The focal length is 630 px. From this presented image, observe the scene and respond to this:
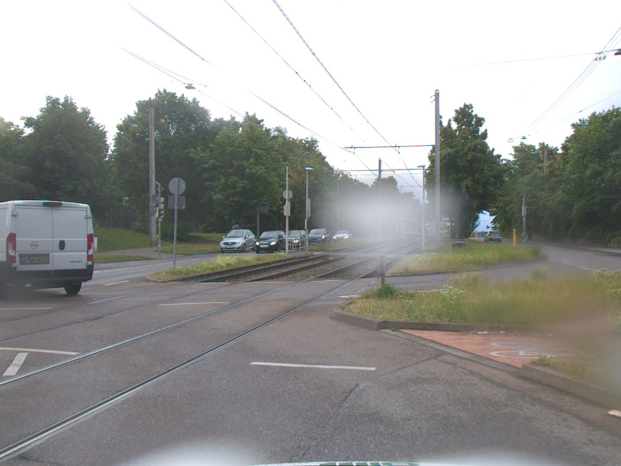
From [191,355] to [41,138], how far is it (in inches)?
1491

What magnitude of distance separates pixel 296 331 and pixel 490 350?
322 centimetres

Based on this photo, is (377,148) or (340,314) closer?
(340,314)

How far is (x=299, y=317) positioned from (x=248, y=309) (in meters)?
1.69

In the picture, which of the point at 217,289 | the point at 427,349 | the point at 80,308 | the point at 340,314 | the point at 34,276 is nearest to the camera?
the point at 427,349

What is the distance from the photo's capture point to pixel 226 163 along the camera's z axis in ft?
187

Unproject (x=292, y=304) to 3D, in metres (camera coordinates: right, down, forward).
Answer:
(-0.39, 1.47, 13.52)

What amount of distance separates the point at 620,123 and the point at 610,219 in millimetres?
7652

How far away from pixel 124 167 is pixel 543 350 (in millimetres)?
57240

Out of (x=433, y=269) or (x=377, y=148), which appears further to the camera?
(x=377, y=148)

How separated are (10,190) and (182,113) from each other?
21.9 meters

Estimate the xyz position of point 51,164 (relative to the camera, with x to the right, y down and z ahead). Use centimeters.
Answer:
(-1634, -411, 4035)

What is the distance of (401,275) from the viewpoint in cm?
2097

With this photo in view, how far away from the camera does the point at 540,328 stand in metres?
8.84

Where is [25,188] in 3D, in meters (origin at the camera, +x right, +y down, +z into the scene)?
(-17.10, -2.55, 38.37)

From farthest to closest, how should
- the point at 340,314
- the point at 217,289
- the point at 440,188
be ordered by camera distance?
the point at 440,188
the point at 217,289
the point at 340,314

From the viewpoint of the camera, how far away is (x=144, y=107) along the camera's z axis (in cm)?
5898

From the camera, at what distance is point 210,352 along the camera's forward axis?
829 cm

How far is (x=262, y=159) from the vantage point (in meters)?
54.7

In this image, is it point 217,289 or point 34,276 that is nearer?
point 34,276

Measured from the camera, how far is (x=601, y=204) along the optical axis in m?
50.6

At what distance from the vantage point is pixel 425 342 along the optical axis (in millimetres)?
8365

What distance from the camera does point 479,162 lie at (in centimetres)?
5312
